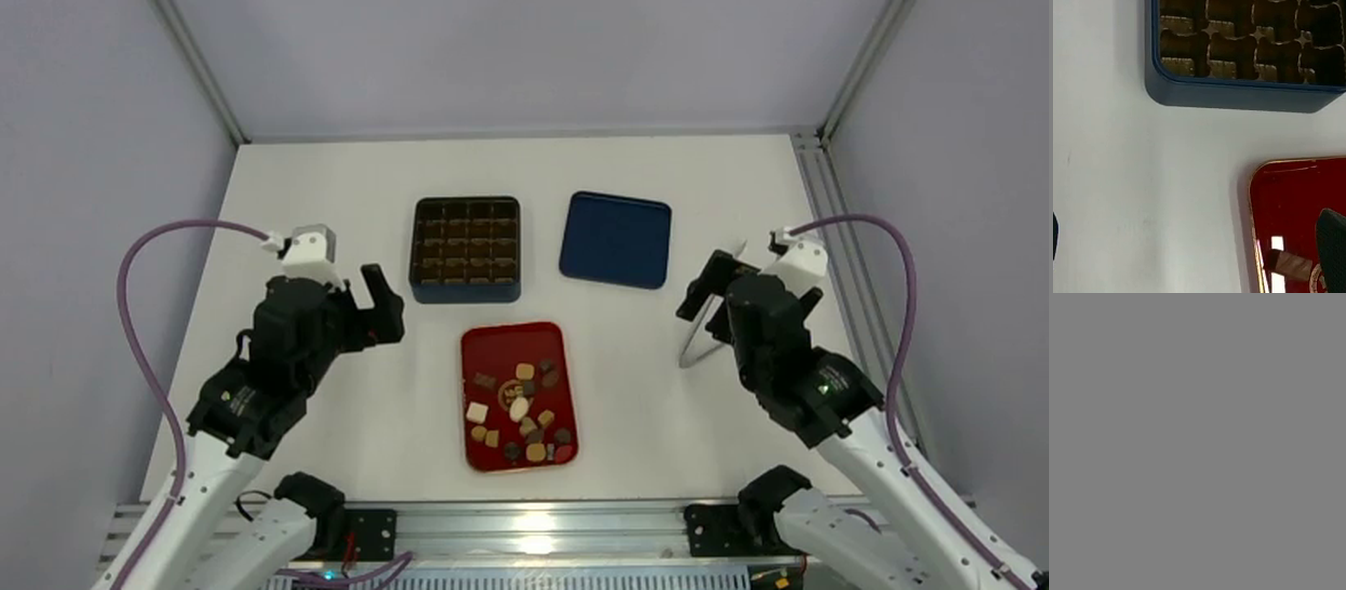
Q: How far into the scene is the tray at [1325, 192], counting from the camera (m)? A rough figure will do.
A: 0.40 meters.
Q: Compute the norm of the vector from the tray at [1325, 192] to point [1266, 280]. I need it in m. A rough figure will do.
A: 0.10 meters.
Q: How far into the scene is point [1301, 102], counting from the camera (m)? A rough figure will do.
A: 0.39 meters.
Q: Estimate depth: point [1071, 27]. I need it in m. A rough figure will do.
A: 0.39 meters.
